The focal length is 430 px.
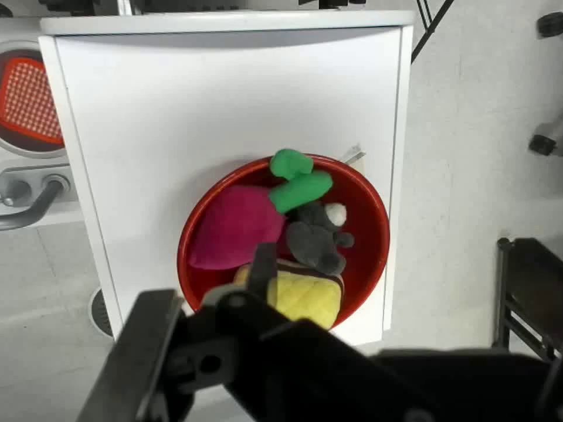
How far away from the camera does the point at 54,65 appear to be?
0.937 ft

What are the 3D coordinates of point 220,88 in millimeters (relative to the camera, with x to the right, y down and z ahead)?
(-43, -88, 312)

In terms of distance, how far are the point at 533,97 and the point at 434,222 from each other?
50.4 centimetres

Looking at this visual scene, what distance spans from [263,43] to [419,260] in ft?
4.316

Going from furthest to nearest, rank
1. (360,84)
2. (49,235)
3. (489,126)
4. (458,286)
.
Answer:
1. (458,286)
2. (489,126)
3. (49,235)
4. (360,84)

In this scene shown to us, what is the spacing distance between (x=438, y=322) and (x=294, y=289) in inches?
58.77

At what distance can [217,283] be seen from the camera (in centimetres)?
33.2

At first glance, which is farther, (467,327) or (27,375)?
(467,327)

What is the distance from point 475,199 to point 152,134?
134.7 cm

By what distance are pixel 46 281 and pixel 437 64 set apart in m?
1.225

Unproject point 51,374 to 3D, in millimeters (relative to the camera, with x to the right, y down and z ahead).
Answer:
(-661, 476, 1309)

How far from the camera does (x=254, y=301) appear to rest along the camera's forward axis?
0.380 ft

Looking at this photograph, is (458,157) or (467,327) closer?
(458,157)

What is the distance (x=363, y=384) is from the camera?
0.247 feet

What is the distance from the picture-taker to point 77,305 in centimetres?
123.4

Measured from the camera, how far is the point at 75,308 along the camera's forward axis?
1235 millimetres

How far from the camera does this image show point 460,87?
4.099 ft

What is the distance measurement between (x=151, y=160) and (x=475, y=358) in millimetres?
277

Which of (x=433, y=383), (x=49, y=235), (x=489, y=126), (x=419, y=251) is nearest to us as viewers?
(x=433, y=383)

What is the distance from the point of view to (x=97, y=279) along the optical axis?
121.5 centimetres

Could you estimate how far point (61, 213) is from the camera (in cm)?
67.9

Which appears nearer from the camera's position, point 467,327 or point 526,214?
point 526,214

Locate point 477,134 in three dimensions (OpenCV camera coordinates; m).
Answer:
(0.625, -0.245, 1.328)
